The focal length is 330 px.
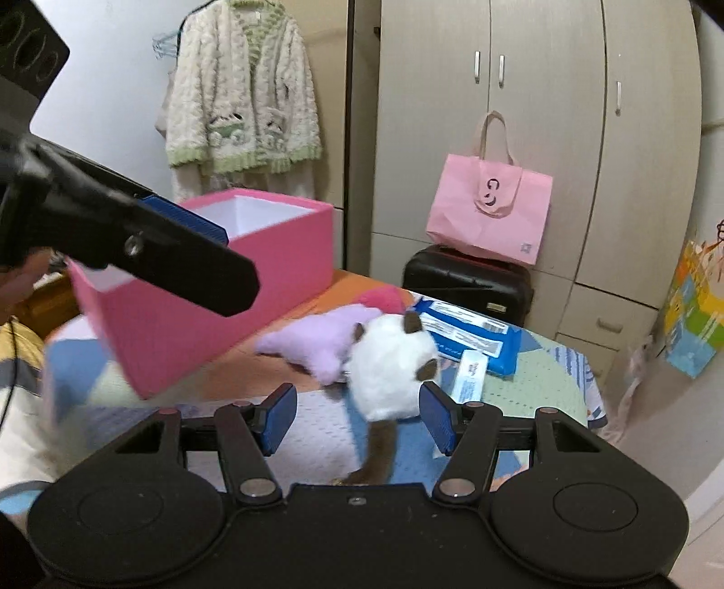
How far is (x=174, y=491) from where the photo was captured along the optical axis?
0.168 feet

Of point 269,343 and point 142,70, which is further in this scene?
point 142,70

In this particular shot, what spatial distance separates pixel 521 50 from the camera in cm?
65.2

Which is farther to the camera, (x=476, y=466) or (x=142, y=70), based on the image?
(x=142, y=70)

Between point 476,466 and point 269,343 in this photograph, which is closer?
point 476,466

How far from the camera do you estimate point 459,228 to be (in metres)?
0.87

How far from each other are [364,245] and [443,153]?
55.4cm

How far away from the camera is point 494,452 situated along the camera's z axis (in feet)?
0.23

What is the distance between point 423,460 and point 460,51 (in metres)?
1.05

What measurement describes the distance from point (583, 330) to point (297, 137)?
1189mm

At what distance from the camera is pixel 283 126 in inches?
41.10

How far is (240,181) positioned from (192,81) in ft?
1.98

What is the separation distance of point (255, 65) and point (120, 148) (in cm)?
75.3

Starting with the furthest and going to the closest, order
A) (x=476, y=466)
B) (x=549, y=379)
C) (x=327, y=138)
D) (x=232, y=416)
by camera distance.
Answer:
(x=327, y=138) > (x=549, y=379) > (x=232, y=416) > (x=476, y=466)

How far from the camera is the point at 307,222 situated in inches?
14.38

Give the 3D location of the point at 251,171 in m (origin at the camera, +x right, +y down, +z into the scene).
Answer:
(-0.357, -0.485, 1.035)

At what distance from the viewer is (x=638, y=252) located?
0.74m

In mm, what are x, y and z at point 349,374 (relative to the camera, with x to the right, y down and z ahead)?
(-5, 45, 256)

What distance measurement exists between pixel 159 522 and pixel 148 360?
0.819ft

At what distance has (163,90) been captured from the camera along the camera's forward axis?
1112mm

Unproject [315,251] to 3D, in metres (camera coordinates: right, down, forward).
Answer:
(-0.049, -0.074, 0.393)

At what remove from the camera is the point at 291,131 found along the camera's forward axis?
3.469ft

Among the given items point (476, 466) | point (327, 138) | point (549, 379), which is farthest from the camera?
point (327, 138)
